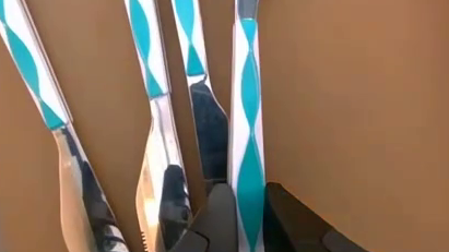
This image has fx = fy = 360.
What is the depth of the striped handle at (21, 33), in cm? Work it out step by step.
True size ~ 1.0 cm
Endpoints: (4, 43), (34, 27)
Size in the image = sqrt((34 - 4)**2 + (43 - 27)**2) = 34 px
Distance = focal length * true size / size in the image = 360 * 1.0 / 34 = 10.6 cm
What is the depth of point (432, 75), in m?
0.115
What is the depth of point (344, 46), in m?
0.114
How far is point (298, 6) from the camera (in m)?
0.114
